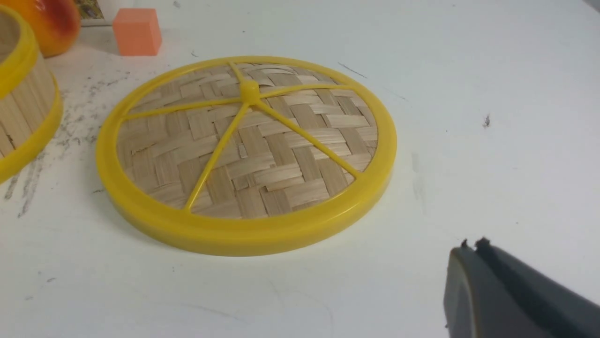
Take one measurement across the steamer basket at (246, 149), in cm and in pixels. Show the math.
Real size ~ 20.9 cm
Edges: (96, 160), (395, 151)
Size in the image = sqrt((395 - 96)**2 + (160 - 151)**2) = 299 px
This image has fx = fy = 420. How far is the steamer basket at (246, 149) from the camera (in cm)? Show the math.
Distance from the camera = focal length * real size / size in the image = 420 * 20.9 / 299 = 29.4 cm
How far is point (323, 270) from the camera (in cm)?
25.3
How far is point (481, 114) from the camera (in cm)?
37.0
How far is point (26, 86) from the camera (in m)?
0.307
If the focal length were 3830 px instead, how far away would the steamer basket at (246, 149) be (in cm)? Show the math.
Distance from the camera = focal length * real size / size in the image = 3830 * 20.9 / 299 = 267.7 cm
